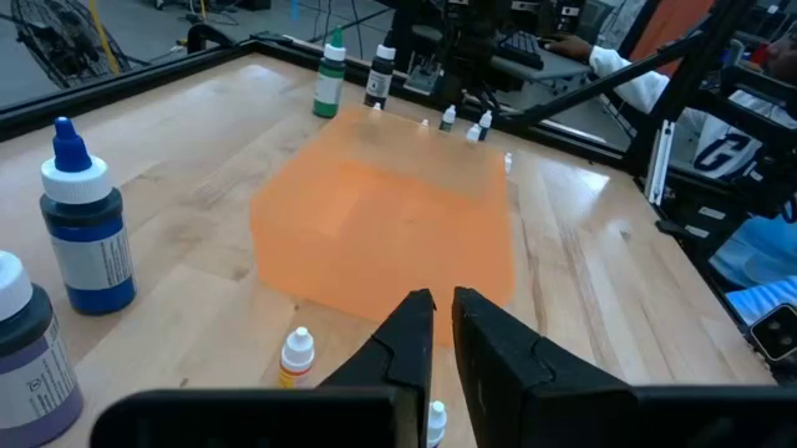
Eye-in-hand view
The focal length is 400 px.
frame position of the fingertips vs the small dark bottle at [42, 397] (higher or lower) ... higher
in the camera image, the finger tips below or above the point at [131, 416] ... above
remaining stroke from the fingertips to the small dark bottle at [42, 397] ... 4.4 centimetres
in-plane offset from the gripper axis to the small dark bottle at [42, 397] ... 16.9 centimetres to the left, 7.6 centimetres down
